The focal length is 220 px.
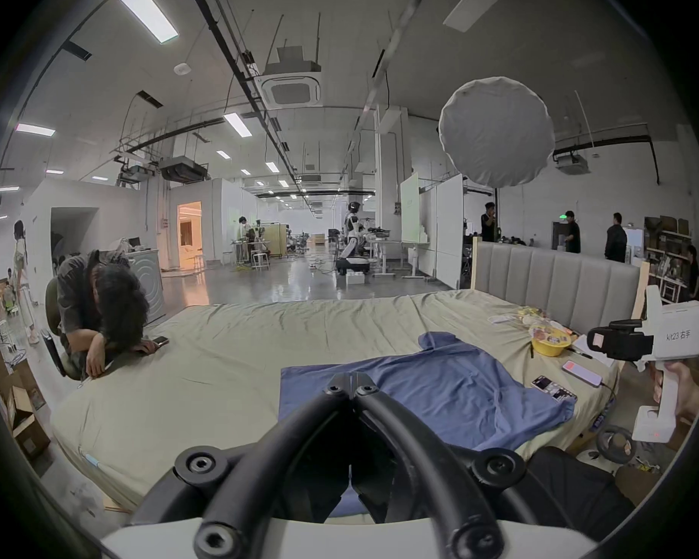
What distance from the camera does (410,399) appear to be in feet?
1.513

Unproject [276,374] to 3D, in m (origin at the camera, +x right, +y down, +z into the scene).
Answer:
(-0.209, 0.272, 0.561)

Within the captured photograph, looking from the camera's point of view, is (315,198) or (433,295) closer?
(433,295)

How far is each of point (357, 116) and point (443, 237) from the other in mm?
5113

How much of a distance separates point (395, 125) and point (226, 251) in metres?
6.561

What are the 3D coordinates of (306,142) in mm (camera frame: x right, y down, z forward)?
(-1534, -4946, 6723)

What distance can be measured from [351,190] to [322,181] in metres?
1.150

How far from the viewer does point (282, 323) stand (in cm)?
93.3

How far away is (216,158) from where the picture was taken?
18.589 ft

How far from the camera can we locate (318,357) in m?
0.665

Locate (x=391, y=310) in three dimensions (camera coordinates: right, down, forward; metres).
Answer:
(0.215, 0.158, 1.085)

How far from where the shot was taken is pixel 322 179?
725.0 centimetres

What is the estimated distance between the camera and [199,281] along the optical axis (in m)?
4.272

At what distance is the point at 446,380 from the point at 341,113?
7.396 metres

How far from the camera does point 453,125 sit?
3.531 feet

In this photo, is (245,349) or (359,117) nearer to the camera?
(245,349)

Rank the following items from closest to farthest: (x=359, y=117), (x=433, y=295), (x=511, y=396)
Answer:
(x=511, y=396)
(x=433, y=295)
(x=359, y=117)

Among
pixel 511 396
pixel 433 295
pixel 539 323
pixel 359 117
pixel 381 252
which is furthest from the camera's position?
pixel 359 117

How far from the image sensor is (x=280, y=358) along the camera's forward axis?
648mm

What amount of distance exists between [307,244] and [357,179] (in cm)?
290.4

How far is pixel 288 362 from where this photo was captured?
0.630 metres

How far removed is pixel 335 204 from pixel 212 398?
7.147 metres

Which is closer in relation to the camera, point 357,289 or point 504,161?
point 504,161
